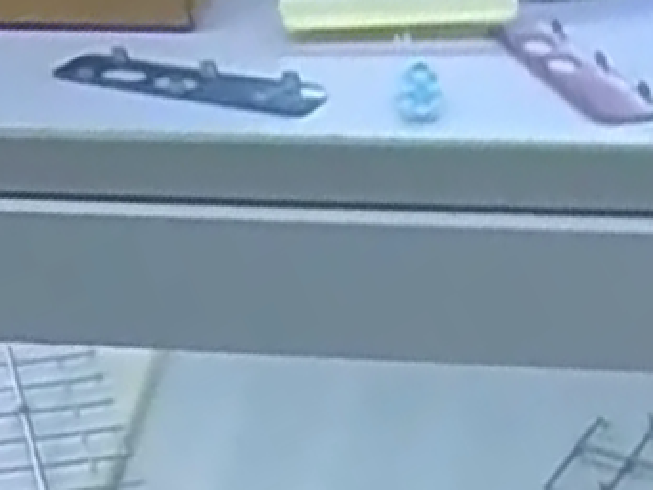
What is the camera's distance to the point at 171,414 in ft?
3.593

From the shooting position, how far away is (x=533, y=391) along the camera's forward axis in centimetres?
104.9

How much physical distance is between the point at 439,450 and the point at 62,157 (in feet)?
2.420

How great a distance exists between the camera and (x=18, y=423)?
1.096 m

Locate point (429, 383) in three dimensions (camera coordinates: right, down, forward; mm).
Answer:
(74, 99, 1066)

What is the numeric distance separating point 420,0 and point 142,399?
713 millimetres

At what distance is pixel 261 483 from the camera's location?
1104 millimetres

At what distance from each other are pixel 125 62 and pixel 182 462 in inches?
28.40

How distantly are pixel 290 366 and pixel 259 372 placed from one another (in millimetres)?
23

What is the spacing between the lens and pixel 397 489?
3.601 feet

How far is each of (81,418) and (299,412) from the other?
0.535 feet

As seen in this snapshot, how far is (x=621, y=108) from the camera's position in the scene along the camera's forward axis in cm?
37.4

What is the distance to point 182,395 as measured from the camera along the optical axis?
3.552 feet

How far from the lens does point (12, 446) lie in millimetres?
1080

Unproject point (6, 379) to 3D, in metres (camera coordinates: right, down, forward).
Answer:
(-0.239, 0.101, 1.106)

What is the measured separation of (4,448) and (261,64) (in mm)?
734

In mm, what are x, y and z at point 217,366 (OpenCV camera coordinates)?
(-78, 87, 1059)

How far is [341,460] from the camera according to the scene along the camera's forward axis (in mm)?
1096
